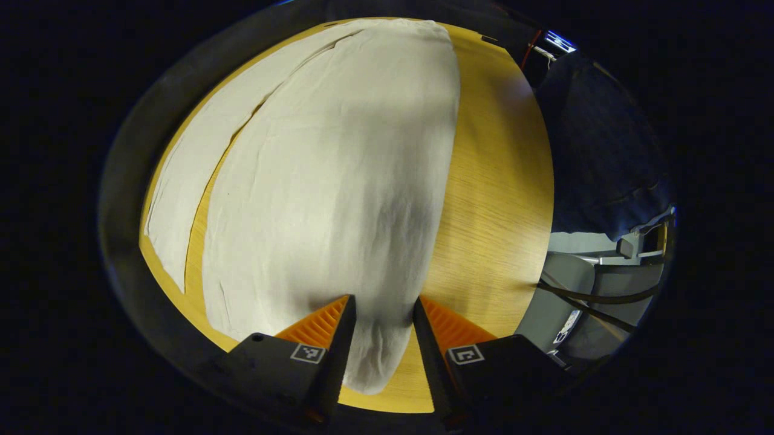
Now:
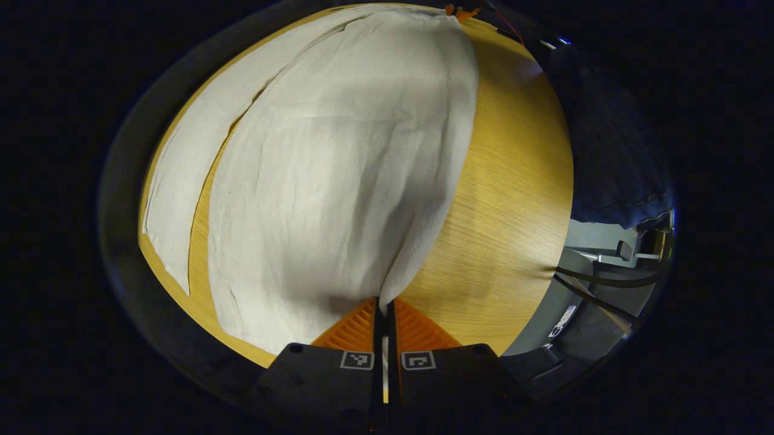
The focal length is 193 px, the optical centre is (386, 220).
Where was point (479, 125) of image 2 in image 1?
[454, 129]
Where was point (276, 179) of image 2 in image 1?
[269, 182]
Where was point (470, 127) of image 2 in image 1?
[445, 131]
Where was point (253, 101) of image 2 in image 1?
[252, 114]
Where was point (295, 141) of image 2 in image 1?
[288, 148]
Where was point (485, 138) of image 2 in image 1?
[460, 141]
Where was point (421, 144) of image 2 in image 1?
[398, 148]
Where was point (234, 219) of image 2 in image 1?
[230, 218]
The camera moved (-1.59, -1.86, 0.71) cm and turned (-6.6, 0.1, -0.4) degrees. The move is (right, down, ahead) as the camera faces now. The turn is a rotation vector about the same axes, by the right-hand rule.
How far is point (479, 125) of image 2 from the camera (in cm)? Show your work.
Same point in image 1: (454, 129)
Lens distortion: too large to triangulate
Estimated depth: about 12.8 cm
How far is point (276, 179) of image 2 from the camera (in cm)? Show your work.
Same point in image 1: (269, 182)
Lens distortion: too large to triangulate
Estimated depth: about 13.3 cm
